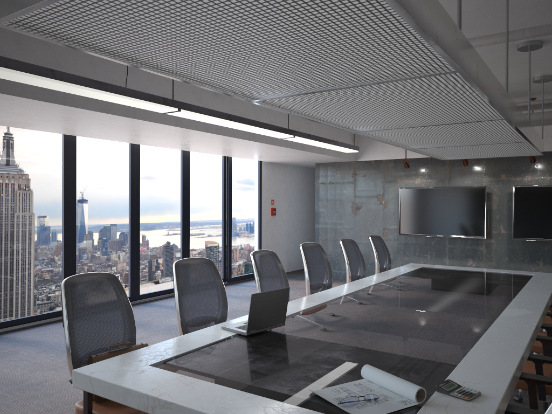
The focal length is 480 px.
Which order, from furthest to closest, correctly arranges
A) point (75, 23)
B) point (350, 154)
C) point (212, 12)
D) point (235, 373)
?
point (350, 154) > point (235, 373) > point (75, 23) > point (212, 12)

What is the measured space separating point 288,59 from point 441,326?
2.19m

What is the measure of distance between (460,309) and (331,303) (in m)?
1.06

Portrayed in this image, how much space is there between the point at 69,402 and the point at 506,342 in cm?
331

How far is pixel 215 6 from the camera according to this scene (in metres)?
1.71

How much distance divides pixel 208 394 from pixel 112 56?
1.63 m

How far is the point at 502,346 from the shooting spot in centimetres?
289

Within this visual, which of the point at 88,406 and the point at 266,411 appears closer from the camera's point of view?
the point at 266,411

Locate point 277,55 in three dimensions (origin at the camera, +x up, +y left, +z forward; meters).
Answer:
(0.72, -0.01, 2.27)

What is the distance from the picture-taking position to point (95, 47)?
217 centimetres

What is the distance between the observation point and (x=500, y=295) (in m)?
4.58

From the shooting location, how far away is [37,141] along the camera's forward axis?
250 inches

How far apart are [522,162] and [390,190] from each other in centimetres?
244

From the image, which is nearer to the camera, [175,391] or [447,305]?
[175,391]

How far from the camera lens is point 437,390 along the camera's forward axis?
2188 mm

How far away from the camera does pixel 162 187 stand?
819 cm

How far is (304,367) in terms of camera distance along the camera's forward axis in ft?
8.27

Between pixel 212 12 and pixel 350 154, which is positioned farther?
pixel 350 154

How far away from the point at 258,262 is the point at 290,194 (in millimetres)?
7121

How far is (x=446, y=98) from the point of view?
3170 millimetres

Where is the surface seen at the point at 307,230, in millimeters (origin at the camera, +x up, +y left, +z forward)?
(-611, -803, 12177)

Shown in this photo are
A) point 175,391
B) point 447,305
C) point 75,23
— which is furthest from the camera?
point 447,305

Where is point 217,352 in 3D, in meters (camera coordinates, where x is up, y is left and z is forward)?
(-0.84, 0.34, 2.76)
